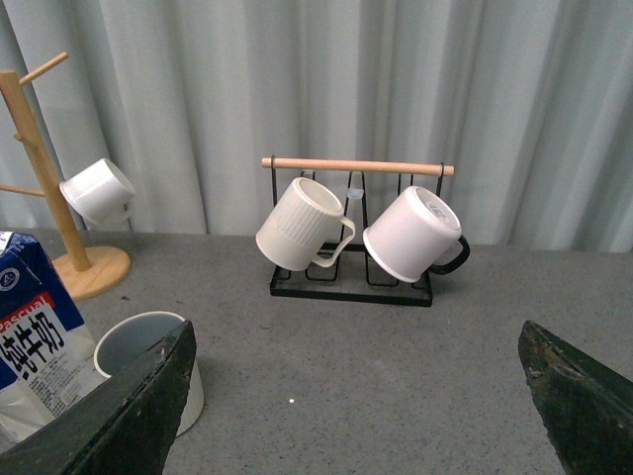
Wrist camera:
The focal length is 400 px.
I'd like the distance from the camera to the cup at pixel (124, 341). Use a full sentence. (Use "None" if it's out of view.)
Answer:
Relative to the camera, the cup at pixel (124, 341) sits at a depth of 36.6 cm.
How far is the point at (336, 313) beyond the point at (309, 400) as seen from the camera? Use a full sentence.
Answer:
The difference in camera distance, the point at (336, 313) minus the point at (309, 400), is 11.8 cm.
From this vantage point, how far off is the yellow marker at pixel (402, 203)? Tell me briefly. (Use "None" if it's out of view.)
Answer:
None
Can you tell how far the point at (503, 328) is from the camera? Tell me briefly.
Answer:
The depth at the point at (503, 328) is 50.1 cm.
